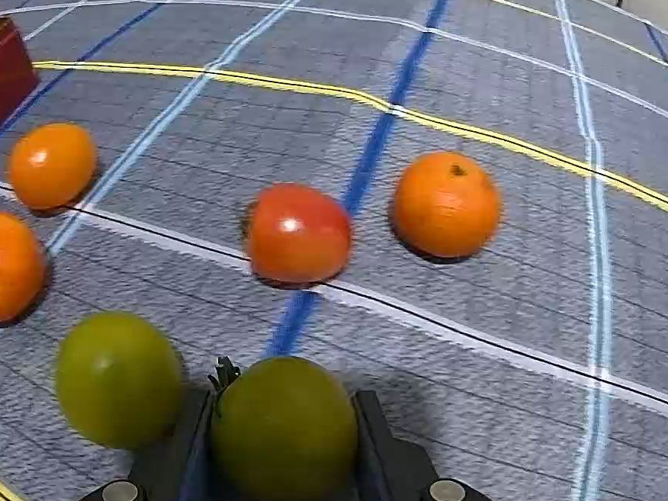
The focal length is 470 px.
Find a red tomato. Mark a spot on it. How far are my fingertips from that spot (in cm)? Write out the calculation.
Where the fingertips would meet: at (284, 412), depth ≈ 12.9 cm
Red tomato: at (298, 232), depth ≈ 13.8 cm
Forward = object depth - fingertip depth = 13.8 - 12.9 = 0.9 cm
Right of the fingertips ≈ 0.4 cm
Down from the fingertips ≈ -5.1 cm
Distance = √(forward² + right² + down²) = √(0.9² + 0.4² + (-5.1)²) = 5.2 cm
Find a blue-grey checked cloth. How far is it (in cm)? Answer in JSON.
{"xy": [589, 223], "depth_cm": 16.6}
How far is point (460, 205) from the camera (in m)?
0.14
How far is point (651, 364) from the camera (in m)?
0.13
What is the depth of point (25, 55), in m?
0.24
